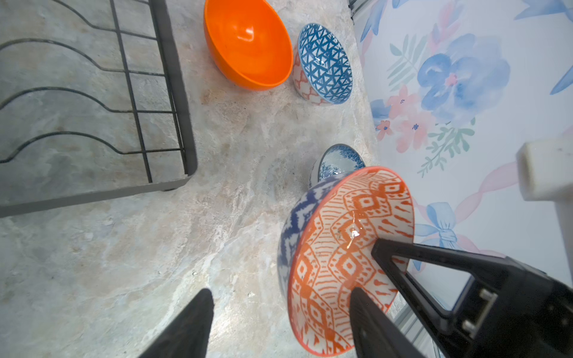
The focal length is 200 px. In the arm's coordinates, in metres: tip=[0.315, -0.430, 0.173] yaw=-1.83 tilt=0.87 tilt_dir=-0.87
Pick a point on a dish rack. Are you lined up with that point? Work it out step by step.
Dish rack: at (96, 134)
Going straight down, the gripper lands at: (199, 261)
Offset right in the picture ≈ -0.099 m
Offset up in the picture ≈ 0.112 m
Picture right, in the arm's axes = (cos(yaw), sin(yaw)) = (cos(-1.83), sin(-1.83)) = (-0.256, -0.967)
Picture up, in the arm's axes = (-sin(yaw), cos(yaw)) = (0.967, -0.256)
Move = offset right * picture right + offset up * picture up = -0.099 * (-0.256, -0.967) + 0.112 * (0.967, -0.256) = (0.134, 0.067) m
Goal = tip + move = (0.315, -0.430) + (0.134, 0.067) = (0.449, -0.363) m
Distance to move = sqrt(0.134^2 + 0.067^2) = 0.150 m
Lined up (within 0.02 m)? 0.150 >= 0.02, so no
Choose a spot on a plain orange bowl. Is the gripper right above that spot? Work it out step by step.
Plain orange bowl: at (247, 39)
Going straight down, the gripper lands at: (199, 261)
Offset right in the picture ≈ 0.031 m
Offset up in the picture ≈ 0.258 m
Picture right, in the arm's axes = (cos(yaw), sin(yaw)) = (cos(-1.83), sin(-1.83)) = (-0.256, -0.967)
Picture up, in the arm's axes = (-sin(yaw), cos(yaw)) = (0.967, -0.256)
Move = offset right * picture right + offset up * picture up = 0.031 * (-0.256, -0.967) + 0.258 * (0.967, -0.256) = (0.242, -0.096) m
Goal = tip + move = (0.315, -0.430) + (0.242, -0.096) = (0.557, -0.526) m
Distance to move = sqrt(0.242^2 + (-0.096)^2) = 0.260 m
Lined up (within 0.02 m)? 0.260 >= 0.02, so no
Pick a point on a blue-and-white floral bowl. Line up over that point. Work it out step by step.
Blue-and-white floral bowl: at (341, 159)
Going straight down, the gripper lands at: (199, 261)
Offset right in the picture ≈ 0.203 m
Offset up in the picture ≈ 0.136 m
Picture right, in the arm's axes = (cos(yaw), sin(yaw)) = (cos(-1.83), sin(-1.83)) = (-0.256, -0.967)
Picture up, in the arm's axes = (-sin(yaw), cos(yaw)) = (0.967, -0.256)
Move = offset right * picture right + offset up * picture up = 0.203 * (-0.256, -0.967) + 0.136 * (0.967, -0.256) = (0.080, -0.231) m
Goal = tip + move = (0.315, -0.430) + (0.080, -0.231) = (0.395, -0.661) m
Distance to move = sqrt(0.080^2 + (-0.231)^2) = 0.244 m
Lined up before the move (within 0.02 m)? 0.244 >= 0.02, so no
